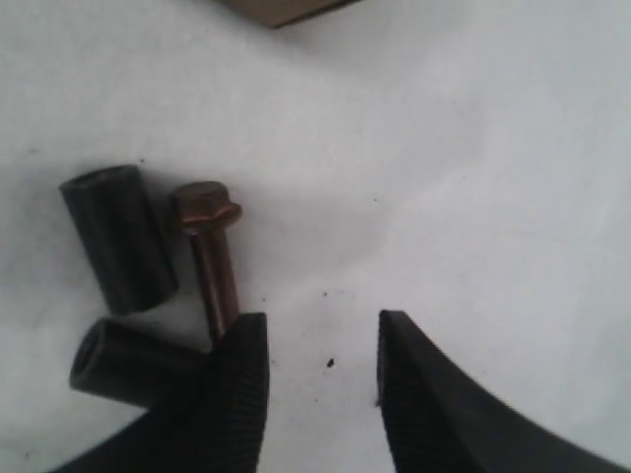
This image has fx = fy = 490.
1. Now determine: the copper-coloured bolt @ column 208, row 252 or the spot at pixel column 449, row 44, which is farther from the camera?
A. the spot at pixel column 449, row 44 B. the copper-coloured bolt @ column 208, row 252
A. the spot at pixel column 449, row 44
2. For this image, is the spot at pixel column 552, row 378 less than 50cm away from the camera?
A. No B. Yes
B. Yes
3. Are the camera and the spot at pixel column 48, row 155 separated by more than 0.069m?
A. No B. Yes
B. Yes
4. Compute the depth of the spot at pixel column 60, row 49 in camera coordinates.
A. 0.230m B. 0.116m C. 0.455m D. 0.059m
B. 0.116m
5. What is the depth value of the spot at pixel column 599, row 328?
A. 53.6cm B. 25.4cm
B. 25.4cm
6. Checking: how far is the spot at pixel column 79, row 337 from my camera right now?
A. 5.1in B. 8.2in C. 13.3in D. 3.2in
A. 5.1in
